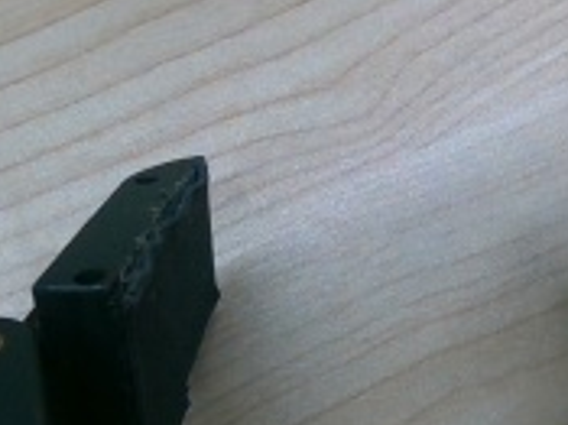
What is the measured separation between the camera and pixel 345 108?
123mm

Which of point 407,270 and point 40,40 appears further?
point 40,40

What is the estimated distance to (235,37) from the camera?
5.22 inches

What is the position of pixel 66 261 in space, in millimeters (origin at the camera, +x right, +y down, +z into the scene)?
(-22, 5, 75)

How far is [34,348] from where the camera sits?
7.1 cm

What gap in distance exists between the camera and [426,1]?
13.3 cm

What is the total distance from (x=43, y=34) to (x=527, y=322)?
10.0 centimetres

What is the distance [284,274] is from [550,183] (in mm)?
46

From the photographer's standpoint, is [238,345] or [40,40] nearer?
[238,345]

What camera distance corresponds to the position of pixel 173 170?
9.5cm

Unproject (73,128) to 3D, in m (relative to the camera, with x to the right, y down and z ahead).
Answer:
(-0.036, -0.014, 0.126)

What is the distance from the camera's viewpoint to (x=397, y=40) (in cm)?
13.0

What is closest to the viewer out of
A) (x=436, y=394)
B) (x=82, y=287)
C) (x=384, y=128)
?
(x=82, y=287)

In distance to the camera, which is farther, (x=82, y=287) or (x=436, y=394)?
(x=436, y=394)

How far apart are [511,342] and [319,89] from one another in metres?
0.055

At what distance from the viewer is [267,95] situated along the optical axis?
12.6 centimetres

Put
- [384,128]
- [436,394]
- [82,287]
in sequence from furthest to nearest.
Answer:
1. [384,128]
2. [436,394]
3. [82,287]

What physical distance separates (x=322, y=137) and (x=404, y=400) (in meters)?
0.046

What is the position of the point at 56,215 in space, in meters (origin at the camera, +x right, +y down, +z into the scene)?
(-0.036, 0.001, 0.118)

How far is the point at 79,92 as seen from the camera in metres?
0.129

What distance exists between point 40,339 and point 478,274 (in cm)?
6.5

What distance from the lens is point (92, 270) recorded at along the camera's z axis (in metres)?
0.073

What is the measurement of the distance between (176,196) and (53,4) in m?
0.071
